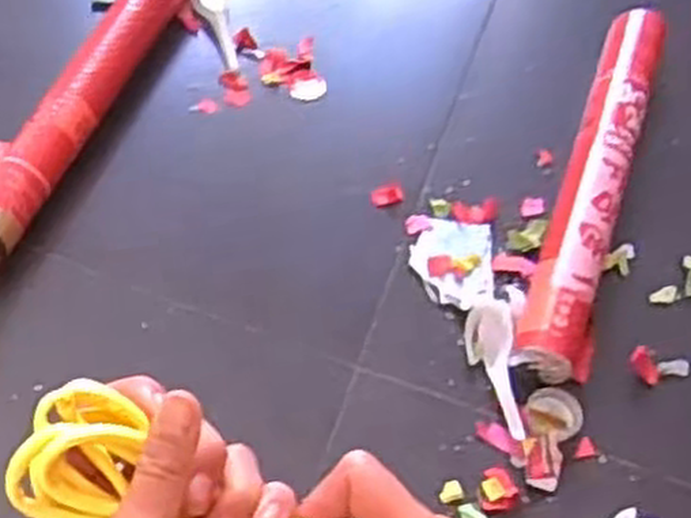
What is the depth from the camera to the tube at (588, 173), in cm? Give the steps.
Opposite edges: (638, 7), (541, 379)
True span across the view ≈ 31.1 cm
Span in the image = √((638 - 541)² + (379 - 7)²) = 384 px
Focal length ≈ 990 px
Depth = focal length · true span / span in the image = 990 · 31.1 / 384 = 80.2 cm
